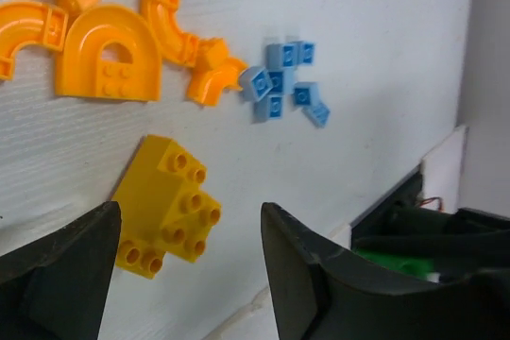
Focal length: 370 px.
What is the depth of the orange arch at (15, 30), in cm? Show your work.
Real size: about 2.9 cm
Edge pixels: (8, 79), (21, 0)
Size in pixels = sqrt((21 - 8)^2 + (79 - 0)^2) = 80 px
Depth = focal length * real size / size in pixels = 370 * 2.9 / 80 = 13.4 cm
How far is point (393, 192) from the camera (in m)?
0.444
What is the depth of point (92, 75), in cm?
15.6
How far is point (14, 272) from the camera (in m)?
0.078
